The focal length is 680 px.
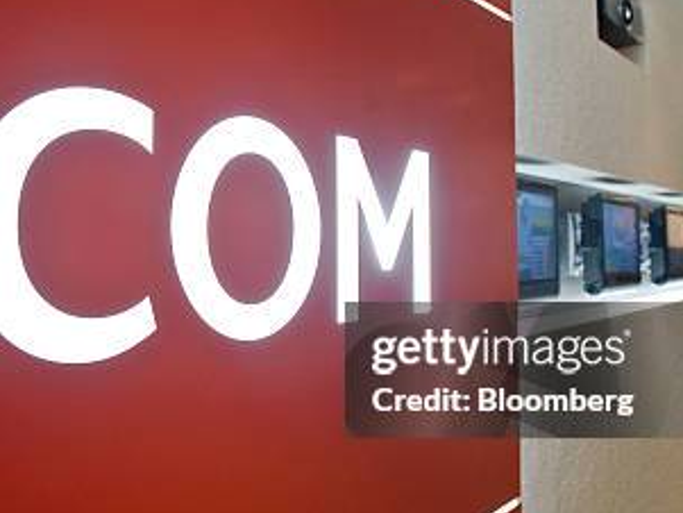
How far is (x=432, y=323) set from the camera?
1.49 metres

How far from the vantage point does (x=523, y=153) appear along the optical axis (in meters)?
1.97

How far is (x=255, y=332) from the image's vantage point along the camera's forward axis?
102cm

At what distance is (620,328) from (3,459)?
233cm

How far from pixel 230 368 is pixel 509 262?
105 centimetres

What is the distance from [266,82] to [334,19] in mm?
246

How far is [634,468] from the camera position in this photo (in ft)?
9.12

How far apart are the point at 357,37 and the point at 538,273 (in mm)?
1159

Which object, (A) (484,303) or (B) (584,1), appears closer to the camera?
(A) (484,303)

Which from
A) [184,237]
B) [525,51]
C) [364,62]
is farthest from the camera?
[525,51]

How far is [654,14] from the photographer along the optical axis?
329 cm

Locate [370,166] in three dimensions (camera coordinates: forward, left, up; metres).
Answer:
(1.30, -0.05, 0.17)

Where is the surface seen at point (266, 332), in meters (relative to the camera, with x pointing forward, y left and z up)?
(1.04, 0.12, -0.11)

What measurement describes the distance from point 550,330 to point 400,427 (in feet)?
2.63

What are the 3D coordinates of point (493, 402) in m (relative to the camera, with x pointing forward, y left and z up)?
(1.75, -0.35, -0.35)

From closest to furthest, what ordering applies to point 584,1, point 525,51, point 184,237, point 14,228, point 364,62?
point 14,228, point 184,237, point 364,62, point 525,51, point 584,1

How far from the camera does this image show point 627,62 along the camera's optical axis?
286 centimetres

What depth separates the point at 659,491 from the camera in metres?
3.06

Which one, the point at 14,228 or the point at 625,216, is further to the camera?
the point at 625,216

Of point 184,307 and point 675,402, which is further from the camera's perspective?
point 675,402

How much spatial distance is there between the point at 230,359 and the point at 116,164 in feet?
1.10

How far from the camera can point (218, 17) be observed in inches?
37.7

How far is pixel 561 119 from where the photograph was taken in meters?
2.21
